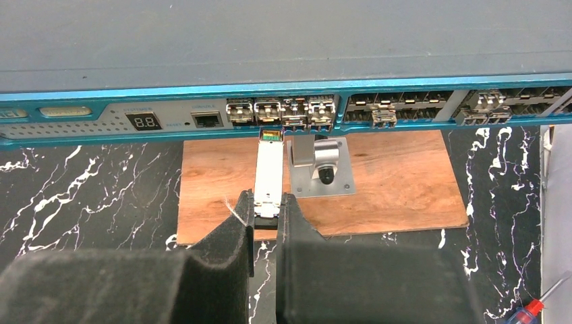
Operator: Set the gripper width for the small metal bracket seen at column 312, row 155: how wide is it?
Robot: Roughly 0.098 meters.
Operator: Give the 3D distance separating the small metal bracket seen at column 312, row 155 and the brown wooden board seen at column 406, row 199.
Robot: Close to 0.173 meters.
